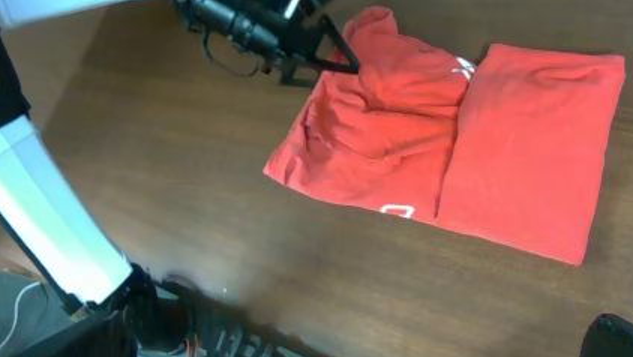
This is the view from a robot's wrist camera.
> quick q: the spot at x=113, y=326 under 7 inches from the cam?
yep
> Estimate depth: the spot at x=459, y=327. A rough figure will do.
19 inches
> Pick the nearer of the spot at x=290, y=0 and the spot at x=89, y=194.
the spot at x=290, y=0
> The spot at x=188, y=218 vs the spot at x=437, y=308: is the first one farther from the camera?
yep
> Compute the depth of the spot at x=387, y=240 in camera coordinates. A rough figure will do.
22 inches
